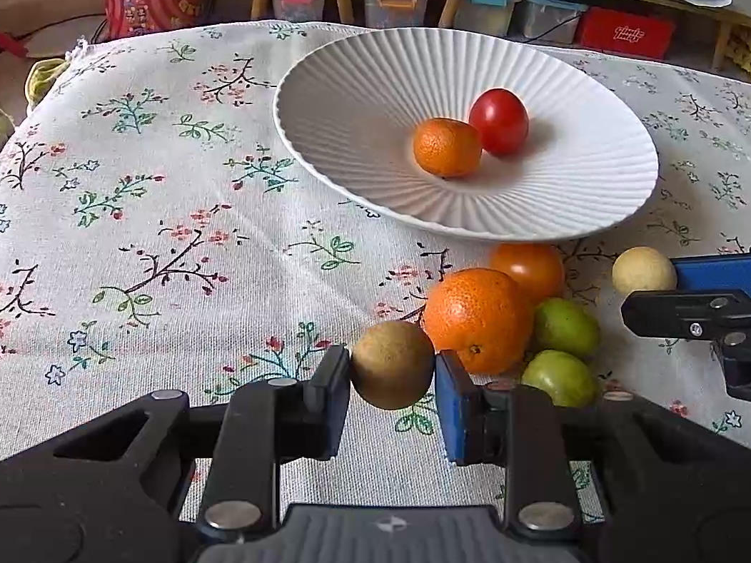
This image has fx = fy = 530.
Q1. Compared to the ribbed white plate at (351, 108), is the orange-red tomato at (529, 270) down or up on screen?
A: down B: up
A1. A

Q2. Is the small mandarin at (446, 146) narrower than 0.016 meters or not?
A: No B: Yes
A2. A

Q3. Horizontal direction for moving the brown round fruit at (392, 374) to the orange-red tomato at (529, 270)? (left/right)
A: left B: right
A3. B

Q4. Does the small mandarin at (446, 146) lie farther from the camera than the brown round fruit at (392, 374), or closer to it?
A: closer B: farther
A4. B

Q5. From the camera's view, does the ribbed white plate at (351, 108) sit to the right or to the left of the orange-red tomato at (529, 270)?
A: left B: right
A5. A

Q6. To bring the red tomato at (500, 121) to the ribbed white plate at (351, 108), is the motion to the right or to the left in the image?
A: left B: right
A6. A

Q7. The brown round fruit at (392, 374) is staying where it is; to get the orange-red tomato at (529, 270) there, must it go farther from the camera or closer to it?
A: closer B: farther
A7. A

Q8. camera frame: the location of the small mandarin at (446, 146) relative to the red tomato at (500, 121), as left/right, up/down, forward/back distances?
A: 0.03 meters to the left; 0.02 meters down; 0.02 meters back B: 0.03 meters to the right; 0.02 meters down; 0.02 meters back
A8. A

